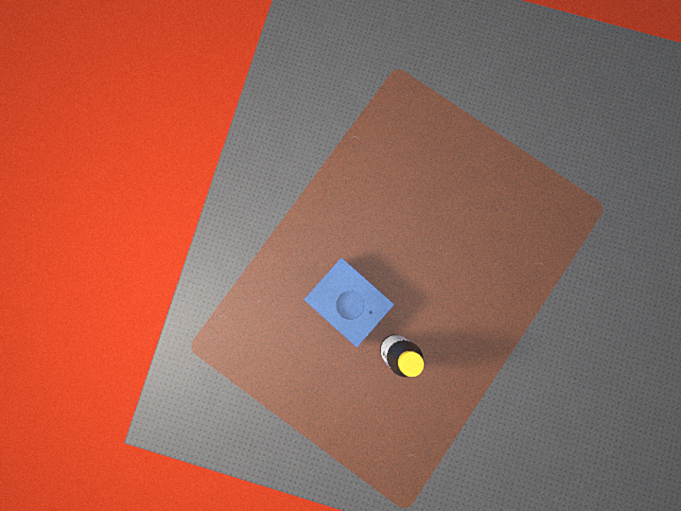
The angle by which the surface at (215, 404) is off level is 0°.
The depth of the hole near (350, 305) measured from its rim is 11 mm.
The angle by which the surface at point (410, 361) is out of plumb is 90°.
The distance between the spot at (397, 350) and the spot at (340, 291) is 125 mm.
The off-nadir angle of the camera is 6°.
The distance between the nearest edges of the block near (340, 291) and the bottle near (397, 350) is 30 mm.
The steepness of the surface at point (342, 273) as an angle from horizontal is 0°.
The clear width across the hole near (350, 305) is 42 mm.
